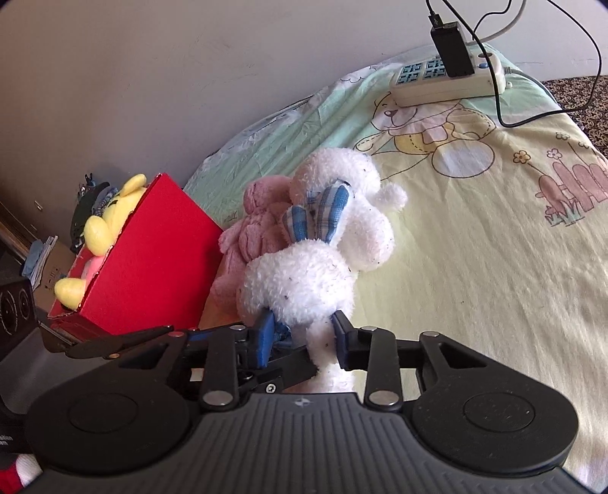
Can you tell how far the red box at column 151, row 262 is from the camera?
10.6 in
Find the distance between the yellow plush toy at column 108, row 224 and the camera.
9.6 in
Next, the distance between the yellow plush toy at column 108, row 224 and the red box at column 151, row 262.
2.5 in
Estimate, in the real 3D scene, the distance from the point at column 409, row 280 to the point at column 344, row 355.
4.6 in
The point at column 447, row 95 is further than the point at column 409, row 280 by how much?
4.0 in
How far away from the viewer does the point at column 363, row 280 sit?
8.6 in
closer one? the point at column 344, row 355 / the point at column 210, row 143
The point at column 344, row 355
